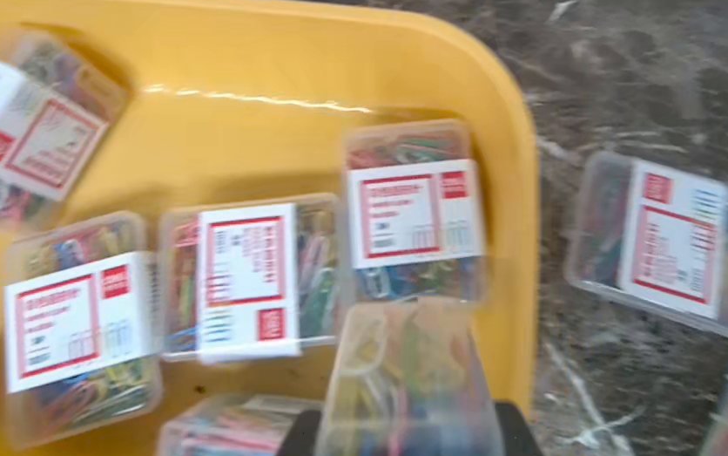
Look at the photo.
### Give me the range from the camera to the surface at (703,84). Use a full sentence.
The camera is separated from the surface at (703,84) by 0.251 meters.

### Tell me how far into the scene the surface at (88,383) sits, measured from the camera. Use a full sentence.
The photo places the surface at (88,383) at a depth of 0.228 meters.

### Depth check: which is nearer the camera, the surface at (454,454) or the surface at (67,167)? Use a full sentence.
Comparing the surface at (454,454) with the surface at (67,167), the nearer to the camera is the surface at (454,454).

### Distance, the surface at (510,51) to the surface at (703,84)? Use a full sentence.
The real-world distance between the surface at (510,51) and the surface at (703,84) is approximately 0.089 meters.

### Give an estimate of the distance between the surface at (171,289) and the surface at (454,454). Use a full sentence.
The segment joining the surface at (171,289) and the surface at (454,454) has a length of 0.177 meters.

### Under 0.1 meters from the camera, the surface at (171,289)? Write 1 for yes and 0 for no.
0

